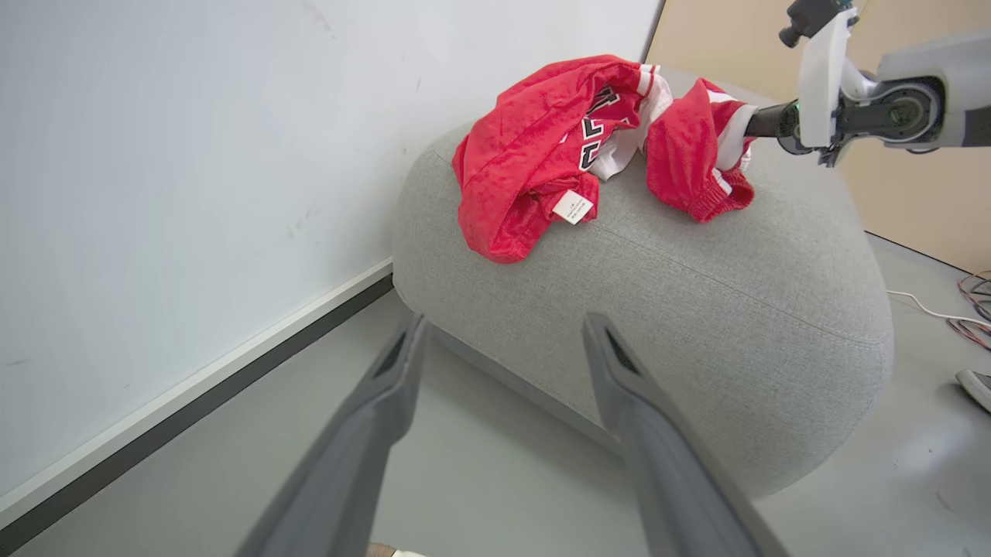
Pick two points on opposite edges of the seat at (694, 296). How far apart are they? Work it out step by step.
Physical size ≈ 53.6 cm
Edges: (398, 199), (892, 362)
Apparent size = √((892 - 398)² + (362 - 199)²) = 520 px
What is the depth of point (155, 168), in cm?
32.8
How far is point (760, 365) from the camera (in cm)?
32.7
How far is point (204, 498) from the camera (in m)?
0.417
